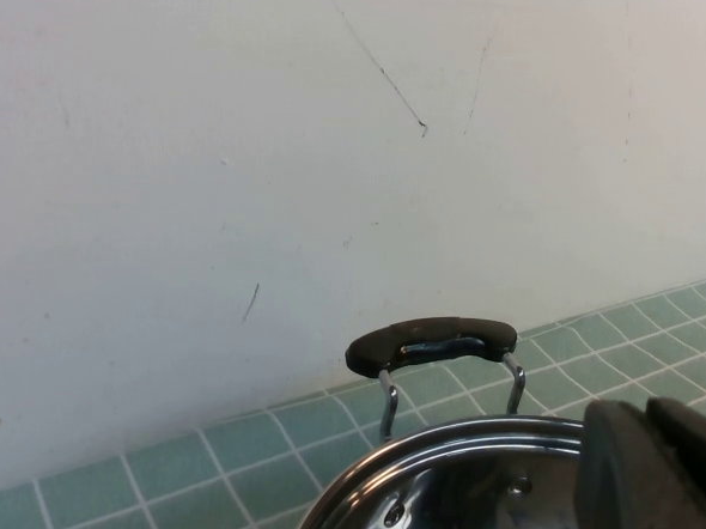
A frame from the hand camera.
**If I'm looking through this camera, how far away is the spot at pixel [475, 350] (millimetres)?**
318mm, roughly.

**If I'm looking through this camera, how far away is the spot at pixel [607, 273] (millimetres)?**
649mm, roughly.

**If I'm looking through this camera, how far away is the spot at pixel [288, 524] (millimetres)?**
447mm, roughly.

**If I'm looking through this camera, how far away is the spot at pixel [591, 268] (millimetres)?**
633mm, roughly.

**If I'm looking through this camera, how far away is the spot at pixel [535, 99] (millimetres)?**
488mm, roughly.

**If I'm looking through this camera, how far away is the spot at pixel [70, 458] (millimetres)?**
465mm, roughly.

